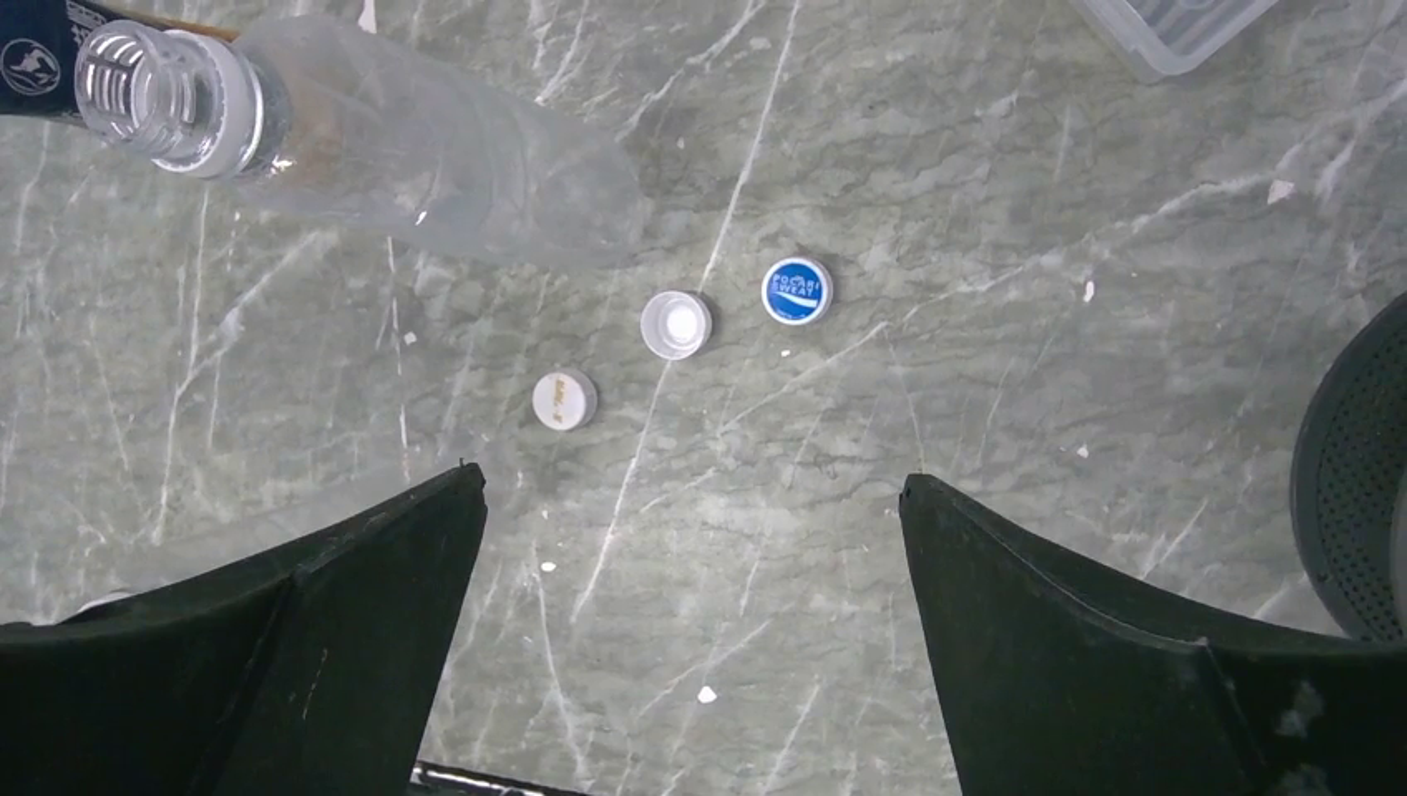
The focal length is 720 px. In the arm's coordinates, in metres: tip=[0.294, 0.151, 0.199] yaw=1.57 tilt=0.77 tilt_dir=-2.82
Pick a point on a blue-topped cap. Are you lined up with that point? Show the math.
Blue-topped cap: at (798, 289)
Going straight down, the gripper lands at: (828, 377)
Gap right in the picture ≈ -0.012 m
Gap up in the picture ≈ 0.040 m
Picture right, in the arm's axes = (cos(yaw), sin(yaw)) = (cos(1.57), sin(1.57)) = (0.001, 1.000)
Picture up, in the arm's axes = (-sin(yaw), cos(yaw)) = (-1.000, 0.001)
Move = gap right · picture right + gap up · picture up = -0.012 · (0.001, 1.000) + 0.040 · (-1.000, 0.001) = (-0.040, -0.012) m
New position = tip + move = (0.294, 0.151) + (-0.040, -0.012) = (0.254, 0.139) m
Length of the move = √((-0.040)² + (-0.012)²) = 0.042 m
Lined up (within 0.02 m)? 0.042 ≥ 0.02, so no
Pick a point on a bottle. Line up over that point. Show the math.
Bottle: at (349, 131)
Going straight down, the gripper lands at: (828, 377)
Gap right in the picture ≈ -0.095 m
Gap up in the picture ≈ 0.080 m
Picture right, in the arm's axes = (cos(yaw), sin(yaw)) = (cos(1.57), sin(1.57)) = (0.001, 1.000)
Picture up, in the arm's axes = (-sin(yaw), cos(yaw)) = (-1.000, 0.001)
Move = gap right · picture right + gap up · picture up = -0.095 · (0.001, 1.000) + 0.080 · (-1.000, 0.001) = (-0.080, -0.095) m
New position = tip + move = (0.294, 0.151) + (-0.080, -0.095) = (0.214, 0.056) m
Length of the move = √((-0.080)² + (-0.095)²) = 0.124 m
Lined up to begin with (within 0.02 m)? 0.124 ≥ 0.02, so no
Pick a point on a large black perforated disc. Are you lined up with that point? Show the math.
Large black perforated disc: at (1351, 448)
Going straight down, the gripper lands at: (828, 377)
Gap right in the picture ≈ 0.204 m
Gap up in the picture ≈ -0.021 m
Picture right, in the arm's axes = (cos(yaw), sin(yaw)) = (cos(1.57), sin(1.57)) = (0.001, 1.000)
Picture up, in the arm's axes = (-sin(yaw), cos(yaw)) = (-1.000, 0.001)
Move = gap right · picture right + gap up · picture up = 0.204 · (0.001, 1.000) + (-0.021) · (-1.000, 0.001) = (0.021, 0.204) m
New position = tip + move = (0.294, 0.151) + (0.021, 0.204) = (0.315, 0.355) m
Length of the move = √(0.021² + 0.204²) = 0.205 m
Lined up (within 0.02 m)? 0.205 ≥ 0.02, so no
